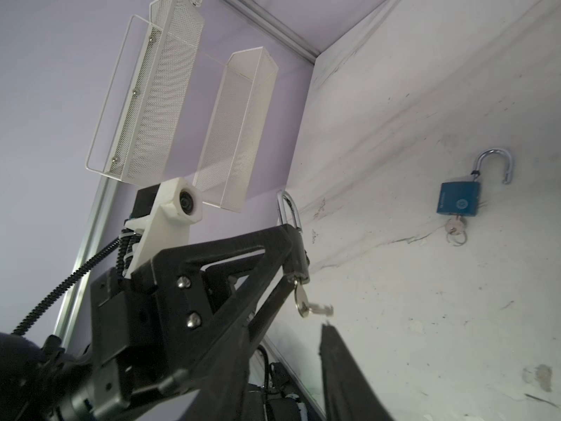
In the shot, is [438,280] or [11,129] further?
[11,129]

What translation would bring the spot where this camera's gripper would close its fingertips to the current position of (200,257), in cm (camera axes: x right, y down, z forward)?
(-4.7, -2.2, 4.4)

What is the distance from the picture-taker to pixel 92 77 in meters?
0.47

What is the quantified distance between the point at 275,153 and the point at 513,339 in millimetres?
582

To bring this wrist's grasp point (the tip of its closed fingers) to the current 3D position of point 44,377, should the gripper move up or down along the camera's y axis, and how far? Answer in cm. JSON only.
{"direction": "down", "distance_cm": 4.5}

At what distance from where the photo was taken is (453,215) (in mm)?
268

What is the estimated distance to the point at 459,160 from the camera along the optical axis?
0.918 feet

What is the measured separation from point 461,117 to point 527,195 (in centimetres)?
11.6

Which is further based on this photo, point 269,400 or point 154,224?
point 269,400

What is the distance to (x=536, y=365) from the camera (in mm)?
195

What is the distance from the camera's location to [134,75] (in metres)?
0.49

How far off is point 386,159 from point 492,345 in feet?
0.81

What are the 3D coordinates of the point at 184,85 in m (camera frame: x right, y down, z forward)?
(-0.185, -0.226, 0.449)

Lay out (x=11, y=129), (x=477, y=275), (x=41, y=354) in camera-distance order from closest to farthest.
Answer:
1. (x=41, y=354)
2. (x=477, y=275)
3. (x=11, y=129)

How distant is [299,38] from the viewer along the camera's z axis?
0.66m

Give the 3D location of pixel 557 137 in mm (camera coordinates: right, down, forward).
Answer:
(254, -63, 212)

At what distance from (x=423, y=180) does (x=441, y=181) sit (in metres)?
0.02

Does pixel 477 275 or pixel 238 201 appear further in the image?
pixel 238 201

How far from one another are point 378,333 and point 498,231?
0.593 feet

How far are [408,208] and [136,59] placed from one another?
597 mm

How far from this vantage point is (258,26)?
0.63 metres

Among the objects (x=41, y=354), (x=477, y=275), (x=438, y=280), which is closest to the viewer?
(x=41, y=354)

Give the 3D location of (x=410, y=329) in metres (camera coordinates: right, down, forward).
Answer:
(0.156, 0.133, 0.286)

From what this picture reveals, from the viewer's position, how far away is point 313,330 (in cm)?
43.1

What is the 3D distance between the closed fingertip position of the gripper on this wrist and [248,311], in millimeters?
35

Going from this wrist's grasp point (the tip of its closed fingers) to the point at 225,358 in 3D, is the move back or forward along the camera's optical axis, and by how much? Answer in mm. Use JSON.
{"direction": "back", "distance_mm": 19}

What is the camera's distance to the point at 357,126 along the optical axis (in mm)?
452
